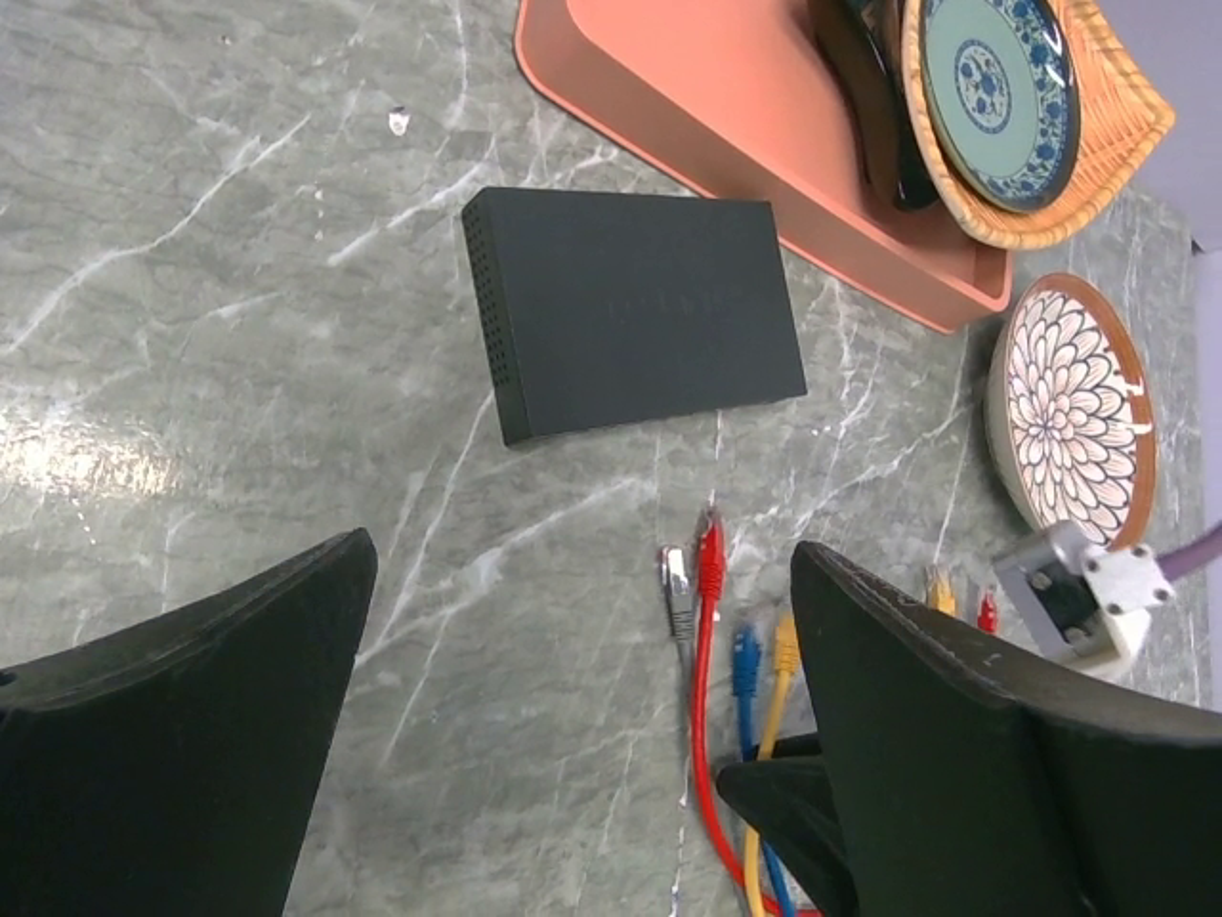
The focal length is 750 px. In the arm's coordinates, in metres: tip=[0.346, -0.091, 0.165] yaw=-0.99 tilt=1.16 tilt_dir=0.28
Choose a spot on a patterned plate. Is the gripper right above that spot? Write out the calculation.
Patterned plate: at (995, 56)
Going straight down, the gripper lands at: (363, 573)
Gap right in the picture ≈ 0.317 m
Gap up in the picture ≈ 0.306 m
Picture right, in the arm's axes = (cos(yaw), sin(yaw)) = (cos(-0.99), sin(-0.99)) = (0.549, -0.836)
Picture up, in the arm's axes = (-sin(yaw), cos(yaw)) = (0.836, 0.549)
Move = gap right · picture right + gap up · picture up = 0.317 · (0.549, -0.836) + 0.306 · (0.836, 0.549) = (0.430, -0.097) m
Goal = tip + move = (0.346, -0.091) + (0.430, -0.097) = (0.776, -0.188) m
Distance to move = √(0.430² + (-0.097)²) = 0.441 m
Lined up (within 0.02 m)? 0.441 ≥ 0.02, so no
